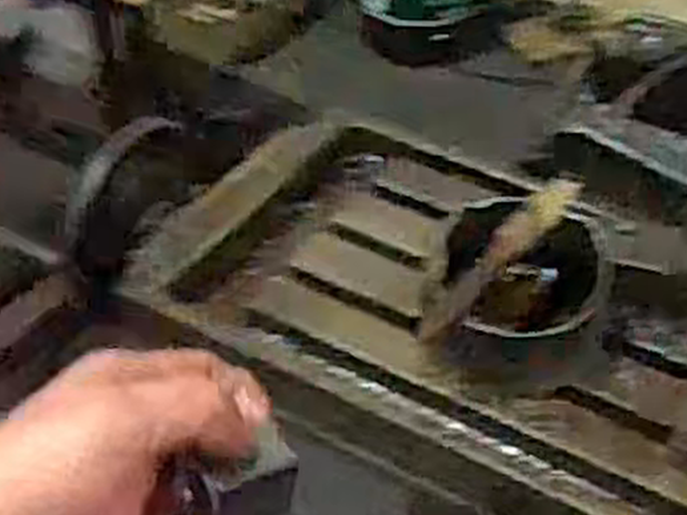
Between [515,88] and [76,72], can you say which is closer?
[515,88]

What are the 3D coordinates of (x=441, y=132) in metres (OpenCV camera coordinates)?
(0.158, -0.198, 1.693)

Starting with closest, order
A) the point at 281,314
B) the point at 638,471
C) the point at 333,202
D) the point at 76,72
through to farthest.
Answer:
the point at 638,471, the point at 281,314, the point at 333,202, the point at 76,72

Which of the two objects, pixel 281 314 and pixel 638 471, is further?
pixel 281 314

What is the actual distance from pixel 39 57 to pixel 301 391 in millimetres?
1635

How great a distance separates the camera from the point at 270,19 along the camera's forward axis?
169.3 cm

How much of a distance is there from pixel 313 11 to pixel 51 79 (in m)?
0.650

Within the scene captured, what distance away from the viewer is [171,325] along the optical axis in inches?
25.27

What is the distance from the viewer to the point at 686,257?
596 millimetres

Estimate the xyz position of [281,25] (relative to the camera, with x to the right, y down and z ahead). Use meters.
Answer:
(-0.093, -0.358, 1.697)

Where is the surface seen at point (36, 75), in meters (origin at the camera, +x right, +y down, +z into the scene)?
(-0.576, -0.342, 2.108)

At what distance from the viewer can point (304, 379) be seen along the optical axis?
621 mm

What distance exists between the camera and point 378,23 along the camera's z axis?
1642 millimetres

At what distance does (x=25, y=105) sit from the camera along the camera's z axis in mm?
2111

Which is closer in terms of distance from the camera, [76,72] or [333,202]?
[333,202]

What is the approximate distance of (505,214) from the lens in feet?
2.033

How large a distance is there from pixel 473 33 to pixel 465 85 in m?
0.079

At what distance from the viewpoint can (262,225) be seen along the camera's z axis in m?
0.721

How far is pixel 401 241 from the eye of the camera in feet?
2.322

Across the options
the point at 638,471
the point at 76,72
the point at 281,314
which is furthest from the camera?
the point at 76,72

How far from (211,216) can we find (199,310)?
0.096 metres

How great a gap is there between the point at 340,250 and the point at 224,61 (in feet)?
3.279

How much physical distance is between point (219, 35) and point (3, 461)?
4.614ft
